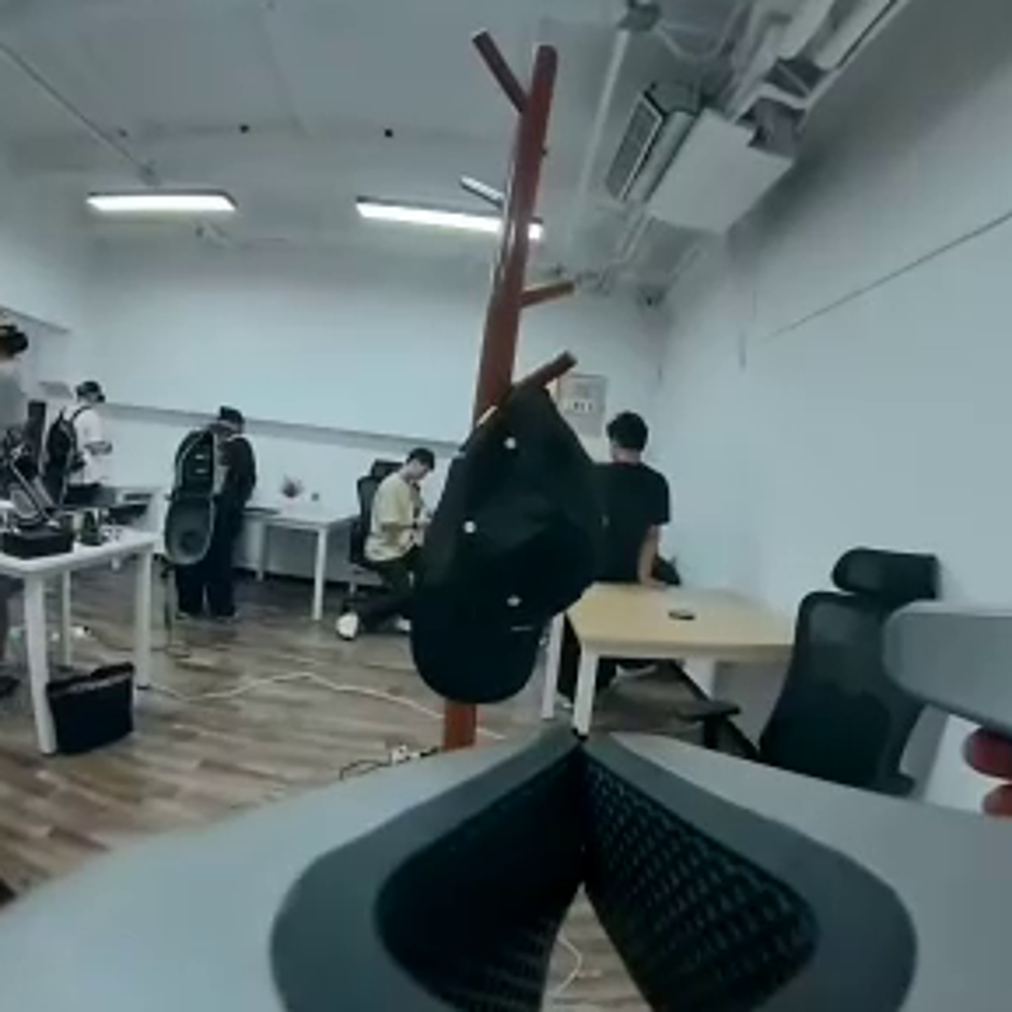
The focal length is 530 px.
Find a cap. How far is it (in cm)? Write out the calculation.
Location: (516, 534)
Edges: (435, 522), (590, 577)
Size in pixels = √((590 − 435)² + (577 − 522)²) = 164 px
Real size ≈ 13.2 cm
Depth = focal length × real size ÷ size in pixels = 530 × 13.2 ÷ 164 = 42.7 cm
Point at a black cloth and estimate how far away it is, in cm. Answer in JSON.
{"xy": [632, 488], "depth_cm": 261.1}
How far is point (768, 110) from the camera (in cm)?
209.0
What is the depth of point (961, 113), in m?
1.446
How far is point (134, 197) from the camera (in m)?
2.824
